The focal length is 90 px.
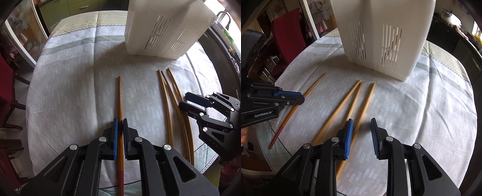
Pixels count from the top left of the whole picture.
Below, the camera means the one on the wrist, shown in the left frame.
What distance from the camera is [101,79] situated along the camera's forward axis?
0.146 metres

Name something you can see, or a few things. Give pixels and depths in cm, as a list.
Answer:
- cloth-covered table [63,84]: 13.7 cm

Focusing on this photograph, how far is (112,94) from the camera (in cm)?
14.1

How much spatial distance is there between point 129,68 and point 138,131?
0.347 ft

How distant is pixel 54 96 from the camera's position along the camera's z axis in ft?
0.426

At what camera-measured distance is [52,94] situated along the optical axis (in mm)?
130

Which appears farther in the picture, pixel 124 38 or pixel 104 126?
pixel 124 38

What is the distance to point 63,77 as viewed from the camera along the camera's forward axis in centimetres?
14.1

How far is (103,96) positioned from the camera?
0.139 metres

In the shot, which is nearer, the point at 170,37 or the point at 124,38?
the point at 170,37

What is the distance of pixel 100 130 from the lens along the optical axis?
12.5 centimetres

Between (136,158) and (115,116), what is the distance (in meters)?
0.073

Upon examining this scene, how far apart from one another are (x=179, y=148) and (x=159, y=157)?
0.104m

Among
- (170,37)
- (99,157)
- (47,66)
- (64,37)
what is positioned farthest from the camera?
(64,37)

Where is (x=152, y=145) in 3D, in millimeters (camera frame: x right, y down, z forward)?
(30, 43, 74)

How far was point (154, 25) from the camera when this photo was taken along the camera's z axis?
0.312 ft

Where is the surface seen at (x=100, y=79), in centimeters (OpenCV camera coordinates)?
(-3.0, -3.2, 14.6)

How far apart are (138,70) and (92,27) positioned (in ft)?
0.580
